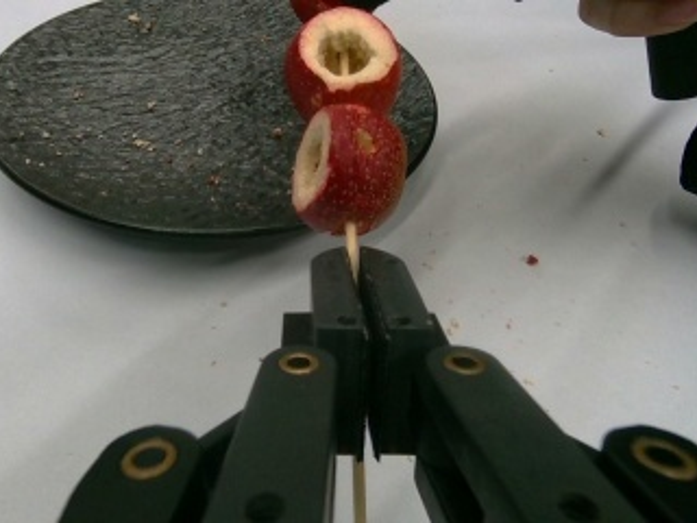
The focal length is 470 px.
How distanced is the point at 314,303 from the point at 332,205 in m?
0.019

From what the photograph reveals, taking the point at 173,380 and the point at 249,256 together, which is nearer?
the point at 173,380

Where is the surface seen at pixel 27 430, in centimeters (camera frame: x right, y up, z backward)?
(-9.4, -4.9, -12.8)

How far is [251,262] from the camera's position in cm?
18.1

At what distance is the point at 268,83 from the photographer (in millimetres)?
246

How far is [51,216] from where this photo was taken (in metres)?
0.180

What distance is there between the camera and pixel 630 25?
181 mm

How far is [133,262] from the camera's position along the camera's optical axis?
0.172m

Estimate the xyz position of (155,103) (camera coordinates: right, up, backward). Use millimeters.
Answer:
(-94, 77, -220)

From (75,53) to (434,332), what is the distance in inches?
9.57

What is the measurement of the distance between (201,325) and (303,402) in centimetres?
10.7

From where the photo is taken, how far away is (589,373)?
0.564 feet

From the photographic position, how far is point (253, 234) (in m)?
0.162

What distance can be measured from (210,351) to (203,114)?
0.125m

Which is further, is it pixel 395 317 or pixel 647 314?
pixel 647 314

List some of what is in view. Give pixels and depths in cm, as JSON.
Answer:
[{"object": "red fruit", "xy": [349, 166], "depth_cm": 8.6}, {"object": "round plate", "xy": [116, 120], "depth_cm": 20.6}]

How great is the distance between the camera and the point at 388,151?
0.088 metres

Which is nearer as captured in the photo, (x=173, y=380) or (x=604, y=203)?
(x=173, y=380)
